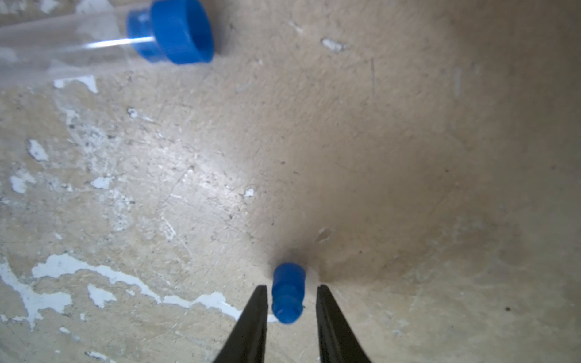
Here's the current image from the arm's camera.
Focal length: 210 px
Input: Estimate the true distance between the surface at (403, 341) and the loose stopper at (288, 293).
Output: 8.2 cm
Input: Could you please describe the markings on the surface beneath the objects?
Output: The tan surface is worn and scratched, with irregular whitish patches.
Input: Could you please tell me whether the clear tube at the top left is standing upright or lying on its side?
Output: Lying on its side
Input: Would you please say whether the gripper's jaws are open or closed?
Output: Open
